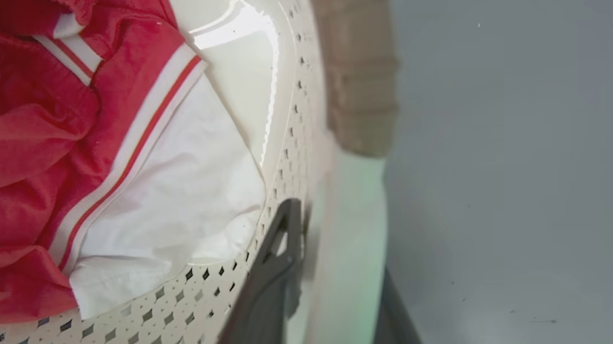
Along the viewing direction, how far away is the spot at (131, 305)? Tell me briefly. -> Close to 0.224 metres.
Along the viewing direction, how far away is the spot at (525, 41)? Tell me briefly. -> Close to 0.425 metres.
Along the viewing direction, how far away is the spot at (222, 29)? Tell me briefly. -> Close to 0.219 metres.
